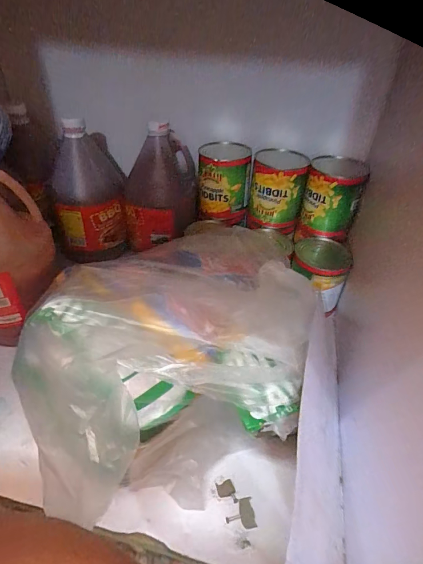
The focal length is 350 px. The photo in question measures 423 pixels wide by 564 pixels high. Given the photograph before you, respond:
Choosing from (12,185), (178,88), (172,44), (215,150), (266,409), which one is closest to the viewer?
(266,409)

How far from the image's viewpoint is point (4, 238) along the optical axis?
1.558 ft

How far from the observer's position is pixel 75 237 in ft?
2.24

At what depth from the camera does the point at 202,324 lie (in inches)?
13.73

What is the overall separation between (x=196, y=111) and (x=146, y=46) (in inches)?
9.12

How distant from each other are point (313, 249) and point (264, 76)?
31.4 centimetres

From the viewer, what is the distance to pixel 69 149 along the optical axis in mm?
641

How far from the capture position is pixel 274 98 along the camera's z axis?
25.80 inches

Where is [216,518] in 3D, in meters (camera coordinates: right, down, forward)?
(0.006, 0.267, 0.390)

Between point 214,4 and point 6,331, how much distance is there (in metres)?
0.51

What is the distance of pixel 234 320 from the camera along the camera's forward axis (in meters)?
0.36

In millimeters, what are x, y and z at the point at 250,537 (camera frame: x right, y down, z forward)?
(42, 280, 379)

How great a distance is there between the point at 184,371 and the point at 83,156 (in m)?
0.51

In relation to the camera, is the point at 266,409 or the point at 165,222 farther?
the point at 165,222

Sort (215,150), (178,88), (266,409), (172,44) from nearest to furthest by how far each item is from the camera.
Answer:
(266,409)
(172,44)
(178,88)
(215,150)

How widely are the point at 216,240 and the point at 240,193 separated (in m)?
0.18

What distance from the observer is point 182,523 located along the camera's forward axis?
0.39m

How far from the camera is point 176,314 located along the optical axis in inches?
13.76

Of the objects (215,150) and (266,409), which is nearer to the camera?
(266,409)

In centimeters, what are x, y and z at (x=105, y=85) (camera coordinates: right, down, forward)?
(-19.0, -35.1, 61.8)

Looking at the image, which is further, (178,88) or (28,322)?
(178,88)

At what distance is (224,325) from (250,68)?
0.45 m

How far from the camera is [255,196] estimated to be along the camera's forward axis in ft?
2.08
